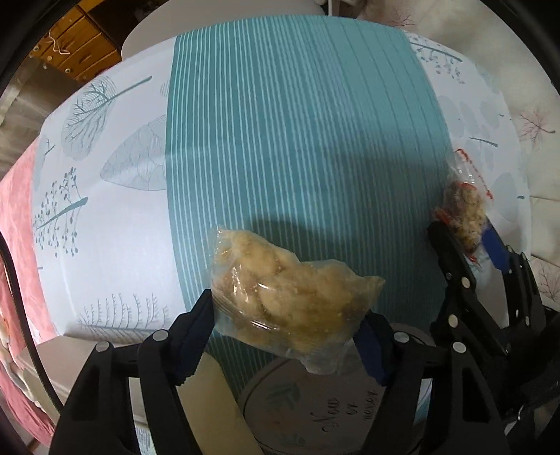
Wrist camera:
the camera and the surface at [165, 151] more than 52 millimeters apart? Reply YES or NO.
YES
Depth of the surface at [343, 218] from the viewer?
130 millimeters
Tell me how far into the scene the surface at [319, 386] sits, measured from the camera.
133 millimeters
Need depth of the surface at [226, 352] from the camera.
130 millimeters
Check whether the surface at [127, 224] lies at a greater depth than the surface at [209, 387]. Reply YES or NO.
YES
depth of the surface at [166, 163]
126 millimeters
